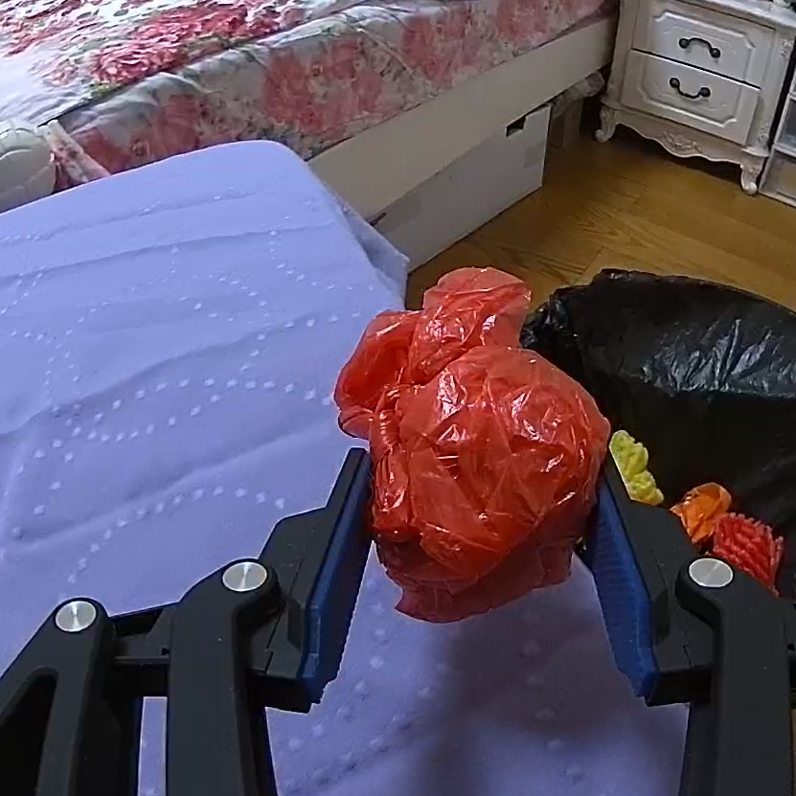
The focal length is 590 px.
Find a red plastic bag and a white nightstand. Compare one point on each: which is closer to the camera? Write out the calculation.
Red plastic bag: pixel (486, 442), depth ≈ 10.1 cm
White nightstand: pixel (698, 70), depth ≈ 150.9 cm
Comparison: 10.1 < 150.9
Answer: red plastic bag
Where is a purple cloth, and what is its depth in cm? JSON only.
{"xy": [140, 342], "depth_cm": 21.1}
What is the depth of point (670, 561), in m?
0.08
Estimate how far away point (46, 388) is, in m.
0.19
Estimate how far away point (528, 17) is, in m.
1.14
